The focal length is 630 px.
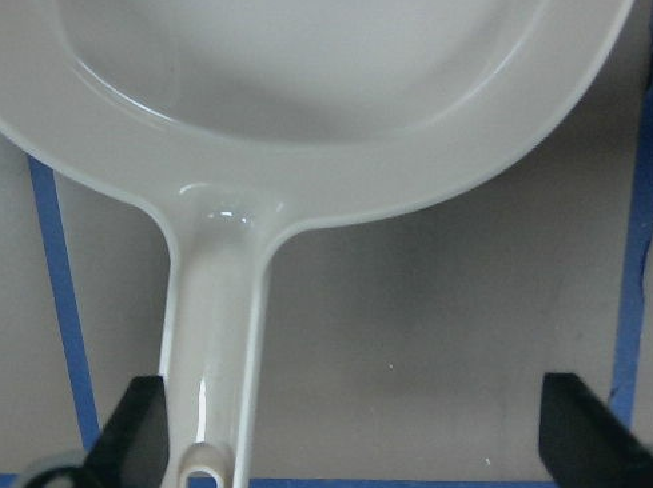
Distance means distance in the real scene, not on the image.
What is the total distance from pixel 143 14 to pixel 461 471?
0.237 m

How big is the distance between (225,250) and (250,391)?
2.00 inches

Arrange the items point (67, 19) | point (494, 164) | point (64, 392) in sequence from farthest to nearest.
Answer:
point (64, 392) → point (67, 19) → point (494, 164)

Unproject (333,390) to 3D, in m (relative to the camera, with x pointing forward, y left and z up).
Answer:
(0.278, -0.003, -0.065)

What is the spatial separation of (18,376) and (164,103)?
0.147 m

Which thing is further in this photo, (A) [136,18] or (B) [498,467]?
(B) [498,467]

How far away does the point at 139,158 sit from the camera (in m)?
0.223

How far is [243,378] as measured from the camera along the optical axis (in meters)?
0.217

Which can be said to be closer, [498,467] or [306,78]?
[306,78]

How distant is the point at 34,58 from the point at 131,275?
9.4 centimetres

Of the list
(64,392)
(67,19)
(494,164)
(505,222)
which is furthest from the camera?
(64,392)

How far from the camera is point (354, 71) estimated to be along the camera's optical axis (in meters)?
0.232

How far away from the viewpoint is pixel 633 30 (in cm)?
22.5

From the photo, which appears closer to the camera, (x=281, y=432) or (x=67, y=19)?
(x=67, y=19)

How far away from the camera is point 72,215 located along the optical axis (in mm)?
255

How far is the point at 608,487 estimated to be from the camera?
0.113m

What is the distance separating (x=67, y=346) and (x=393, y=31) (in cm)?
19.3

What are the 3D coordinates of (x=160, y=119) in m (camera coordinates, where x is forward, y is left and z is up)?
(0.237, 0.064, 0.048)

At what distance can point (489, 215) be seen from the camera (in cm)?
24.9

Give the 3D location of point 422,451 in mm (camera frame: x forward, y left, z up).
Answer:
(287, -44, -94)

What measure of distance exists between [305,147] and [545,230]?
0.101 m

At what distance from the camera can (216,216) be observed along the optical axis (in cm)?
21.6

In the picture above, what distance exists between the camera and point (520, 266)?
25.6cm
